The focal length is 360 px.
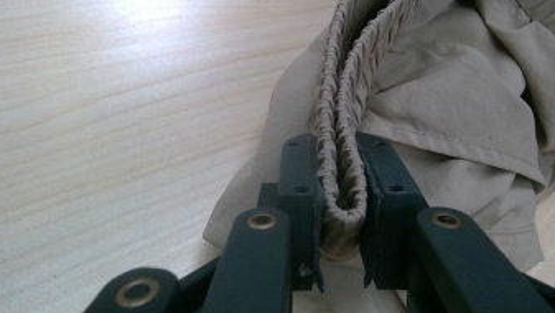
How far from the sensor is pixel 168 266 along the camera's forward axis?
0.138m

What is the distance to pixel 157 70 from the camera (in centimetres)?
18.8

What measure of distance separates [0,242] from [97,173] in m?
0.038

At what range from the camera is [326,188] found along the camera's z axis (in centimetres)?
8.6

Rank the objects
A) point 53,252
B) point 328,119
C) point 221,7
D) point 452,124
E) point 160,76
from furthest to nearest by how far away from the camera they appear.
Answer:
1. point 221,7
2. point 160,76
3. point 452,124
4. point 53,252
5. point 328,119

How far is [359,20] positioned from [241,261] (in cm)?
12.1

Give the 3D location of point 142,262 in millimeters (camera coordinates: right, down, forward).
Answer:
(-50, 39, 136)

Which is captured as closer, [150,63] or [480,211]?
[480,211]

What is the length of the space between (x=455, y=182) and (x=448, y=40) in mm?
82

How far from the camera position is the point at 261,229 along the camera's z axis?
0.224ft

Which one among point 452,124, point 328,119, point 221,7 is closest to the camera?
point 328,119

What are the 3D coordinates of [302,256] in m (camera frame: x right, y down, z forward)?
(0.005, 0.021, 0.078)

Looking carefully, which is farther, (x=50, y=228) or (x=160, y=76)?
(x=160, y=76)

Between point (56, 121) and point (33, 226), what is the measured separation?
1.88 inches

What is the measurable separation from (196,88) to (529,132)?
6.70 inches

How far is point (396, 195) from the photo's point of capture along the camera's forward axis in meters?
0.074

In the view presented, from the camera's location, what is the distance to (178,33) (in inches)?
8.15

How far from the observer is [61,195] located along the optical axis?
0.466 feet

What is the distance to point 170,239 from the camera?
5.64 inches

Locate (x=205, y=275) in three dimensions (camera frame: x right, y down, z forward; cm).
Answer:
(-1.4, 2.3, 7.0)

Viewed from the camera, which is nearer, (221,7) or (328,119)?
(328,119)

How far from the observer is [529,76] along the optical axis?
0.623ft

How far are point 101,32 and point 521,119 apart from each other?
0.725 ft
